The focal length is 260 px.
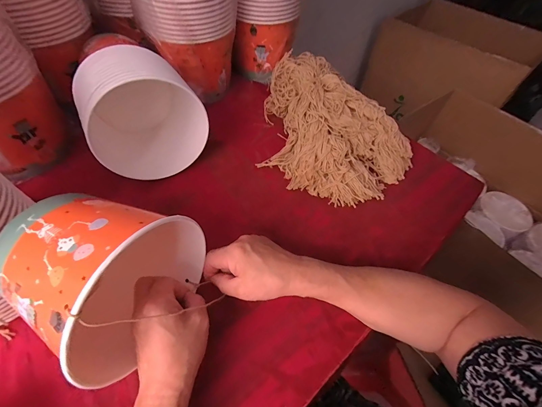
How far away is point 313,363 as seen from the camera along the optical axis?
309 millimetres

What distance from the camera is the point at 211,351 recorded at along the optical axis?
12.46 inches

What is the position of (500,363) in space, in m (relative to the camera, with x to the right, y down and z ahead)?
(0.209, 0.146, 0.237)

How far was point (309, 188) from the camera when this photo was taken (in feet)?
1.474

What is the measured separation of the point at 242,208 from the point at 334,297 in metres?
0.202

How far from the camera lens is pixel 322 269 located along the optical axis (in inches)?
12.03

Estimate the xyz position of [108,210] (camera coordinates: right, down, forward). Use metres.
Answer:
(-0.158, 0.006, 0.254)

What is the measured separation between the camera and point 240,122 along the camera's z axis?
1.819 feet

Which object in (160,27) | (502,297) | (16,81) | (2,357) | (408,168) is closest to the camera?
(2,357)

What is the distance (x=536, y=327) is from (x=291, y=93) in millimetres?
747

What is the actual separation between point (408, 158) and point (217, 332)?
434 millimetres

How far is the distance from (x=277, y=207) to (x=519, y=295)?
59.6 centimetres

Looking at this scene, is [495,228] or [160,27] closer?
[160,27]

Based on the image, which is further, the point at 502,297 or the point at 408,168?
the point at 502,297

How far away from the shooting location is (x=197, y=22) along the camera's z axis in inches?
17.25

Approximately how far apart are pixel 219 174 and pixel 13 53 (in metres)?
0.310

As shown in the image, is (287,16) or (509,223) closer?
(287,16)

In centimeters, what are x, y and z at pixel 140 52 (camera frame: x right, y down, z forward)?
(-20.0, -23.0, 39.8)

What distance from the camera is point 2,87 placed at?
0.337 meters

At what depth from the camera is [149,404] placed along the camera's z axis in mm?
225

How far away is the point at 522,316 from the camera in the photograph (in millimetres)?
595

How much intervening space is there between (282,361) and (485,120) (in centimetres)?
106.4

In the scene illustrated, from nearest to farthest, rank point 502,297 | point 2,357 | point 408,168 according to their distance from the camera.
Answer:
point 2,357 < point 408,168 < point 502,297
